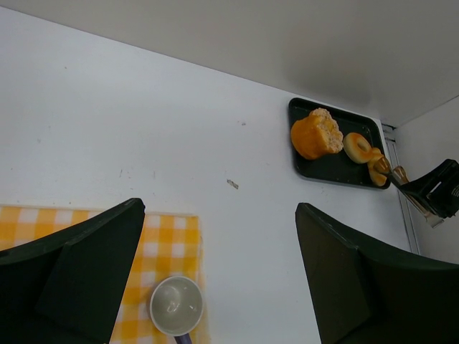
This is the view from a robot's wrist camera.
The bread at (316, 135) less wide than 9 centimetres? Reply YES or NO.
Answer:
NO.
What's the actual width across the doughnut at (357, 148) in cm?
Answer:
9.7 centimetres.
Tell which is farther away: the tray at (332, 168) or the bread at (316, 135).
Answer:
The tray.
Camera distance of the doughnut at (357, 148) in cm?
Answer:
81.6 centimetres.
